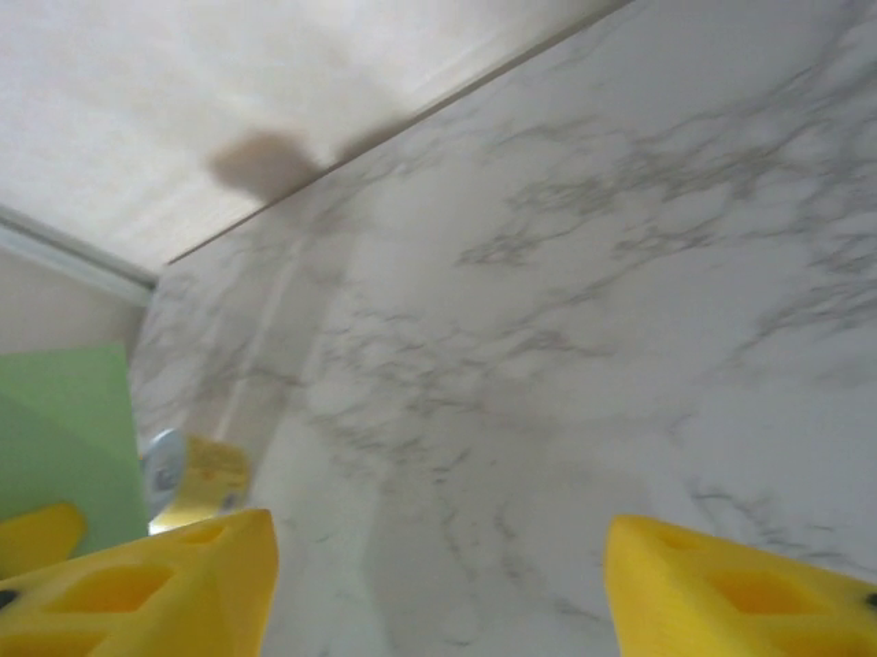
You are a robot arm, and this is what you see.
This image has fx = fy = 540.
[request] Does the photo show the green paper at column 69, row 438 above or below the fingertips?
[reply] above
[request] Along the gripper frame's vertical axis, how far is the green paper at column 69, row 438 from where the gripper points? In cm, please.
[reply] 6.3 cm down
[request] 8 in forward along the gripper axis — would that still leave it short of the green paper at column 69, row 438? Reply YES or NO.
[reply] NO
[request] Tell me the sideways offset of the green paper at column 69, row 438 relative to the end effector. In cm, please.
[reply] 15.8 cm to the left
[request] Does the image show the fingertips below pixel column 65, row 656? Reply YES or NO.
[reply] NO
